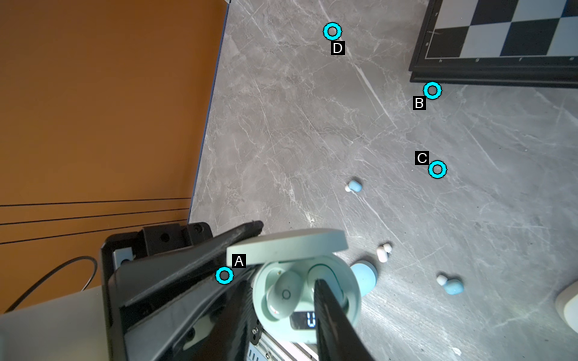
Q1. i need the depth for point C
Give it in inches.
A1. 11.2 in

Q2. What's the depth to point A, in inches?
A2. 3.6 in

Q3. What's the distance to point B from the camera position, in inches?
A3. 11.6 in

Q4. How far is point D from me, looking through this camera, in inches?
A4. 15.3 in

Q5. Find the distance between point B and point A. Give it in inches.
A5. 13.9 in

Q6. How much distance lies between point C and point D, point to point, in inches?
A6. 11.7 in

